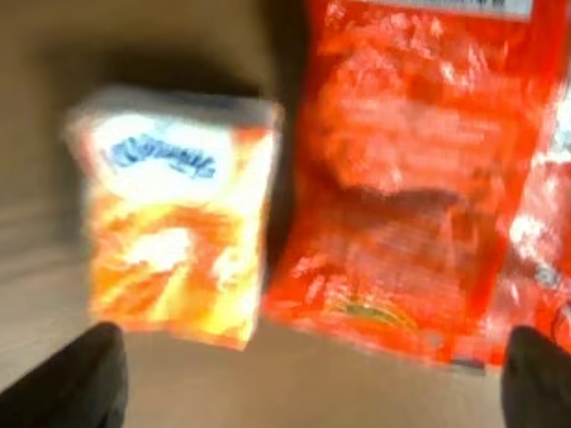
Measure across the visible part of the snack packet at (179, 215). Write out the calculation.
Physical size ≈ 4.9 cm
Edge pixels: (86, 204), (264, 225)
Size in the image = √((264 − 86)² + (225 − 204)²) = 179 px
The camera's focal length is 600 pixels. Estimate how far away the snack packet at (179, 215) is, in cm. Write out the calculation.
Depth = focal length × physical size ÷ size in the image = 600 × 4.9 ÷ 179 = 16.4 cm
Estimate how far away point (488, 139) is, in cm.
14.3
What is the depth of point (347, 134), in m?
0.158
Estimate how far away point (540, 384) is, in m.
0.079
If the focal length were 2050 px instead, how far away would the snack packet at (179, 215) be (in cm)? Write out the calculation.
Depth = focal length × physical size ÷ size in the image = 2050 × 4.9 ÷ 179 = 56.1 cm
